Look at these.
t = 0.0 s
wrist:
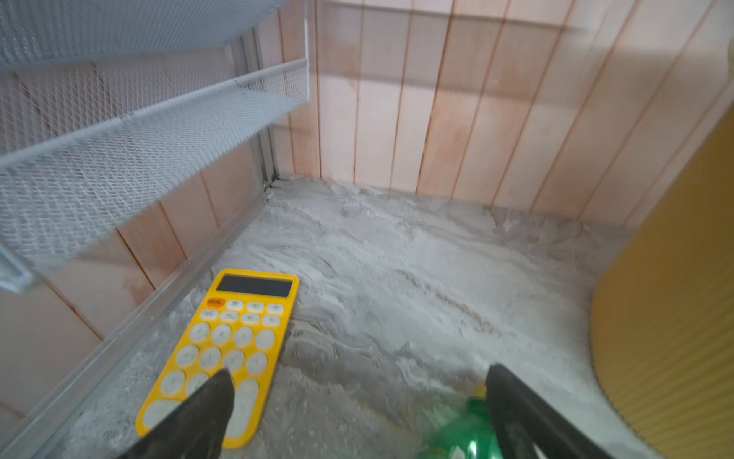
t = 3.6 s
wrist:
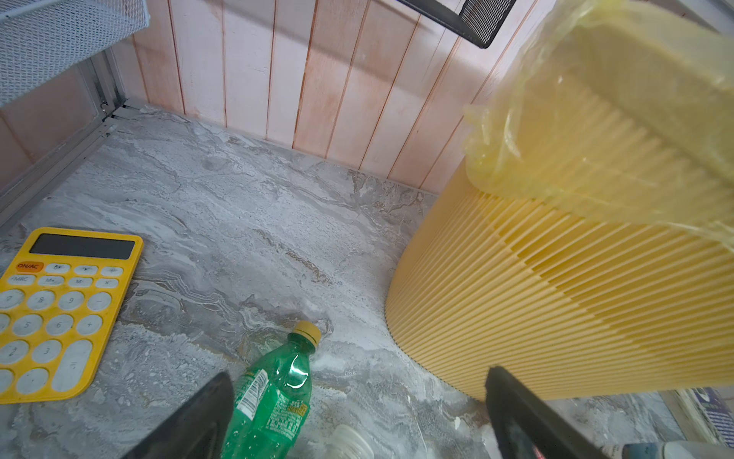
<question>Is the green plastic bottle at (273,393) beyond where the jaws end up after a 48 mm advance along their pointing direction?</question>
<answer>yes</answer>
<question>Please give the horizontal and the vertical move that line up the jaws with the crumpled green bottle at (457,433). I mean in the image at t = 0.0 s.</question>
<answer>63 mm right and 89 mm down</answer>
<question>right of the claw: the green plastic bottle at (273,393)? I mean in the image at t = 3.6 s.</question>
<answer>no</answer>
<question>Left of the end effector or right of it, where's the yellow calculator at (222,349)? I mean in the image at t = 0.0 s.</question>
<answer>left</answer>
